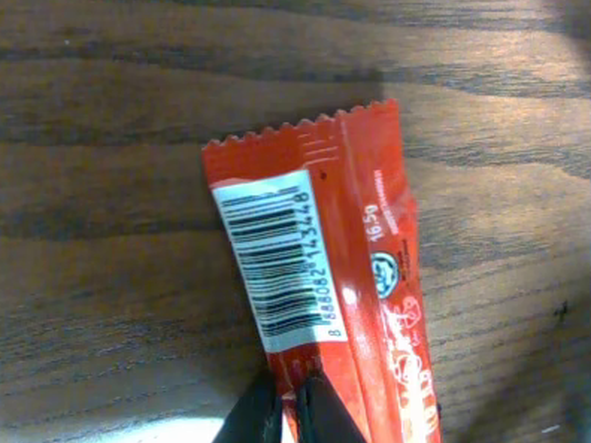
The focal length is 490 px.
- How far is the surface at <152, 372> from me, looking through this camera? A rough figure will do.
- Looks like 3 inches.
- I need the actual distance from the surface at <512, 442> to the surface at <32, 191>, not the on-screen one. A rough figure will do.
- 5 inches or so.
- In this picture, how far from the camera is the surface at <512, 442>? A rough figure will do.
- Roughly 5 inches from the viewpoint.
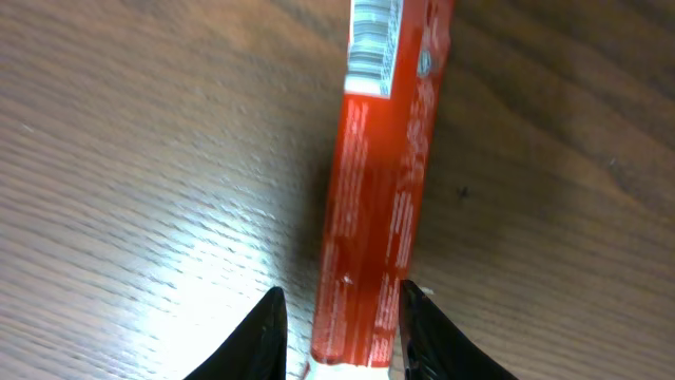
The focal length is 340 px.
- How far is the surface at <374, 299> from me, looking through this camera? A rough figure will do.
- Looks like 4 inches.
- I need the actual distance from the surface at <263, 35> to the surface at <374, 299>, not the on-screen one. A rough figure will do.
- 3 inches or so.
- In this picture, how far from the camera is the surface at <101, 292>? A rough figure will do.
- Roughly 5 inches from the viewpoint.
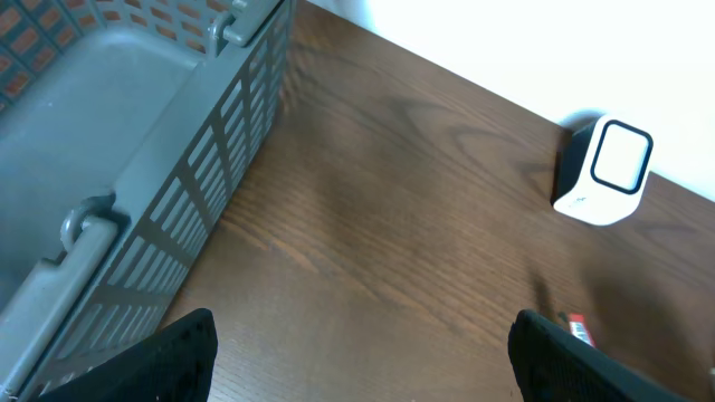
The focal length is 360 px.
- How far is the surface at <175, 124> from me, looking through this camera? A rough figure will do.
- Looks like 7 inches.
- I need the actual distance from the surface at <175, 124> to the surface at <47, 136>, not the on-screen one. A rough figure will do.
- 13 inches or so.
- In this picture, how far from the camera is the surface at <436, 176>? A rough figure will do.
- Roughly 19 inches from the viewpoint.
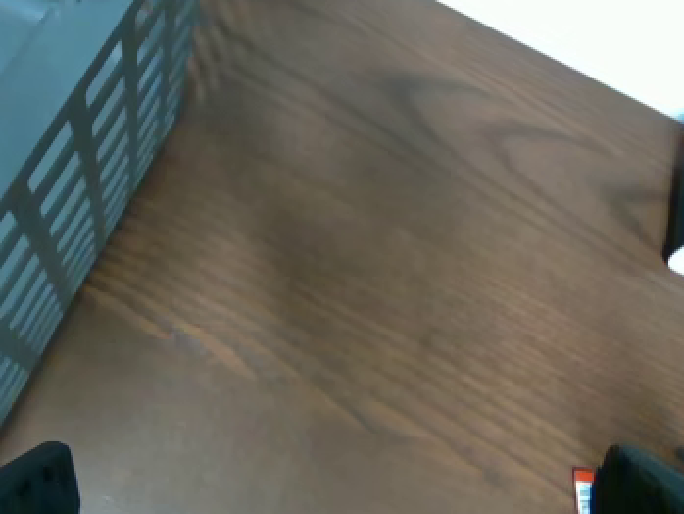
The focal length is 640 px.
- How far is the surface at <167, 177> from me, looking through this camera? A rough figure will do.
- Looks like 17 inches.
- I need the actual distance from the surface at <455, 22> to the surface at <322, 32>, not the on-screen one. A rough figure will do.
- 5 inches or so.
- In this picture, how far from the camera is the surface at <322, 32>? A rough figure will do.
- Roughly 20 inches from the viewpoint.
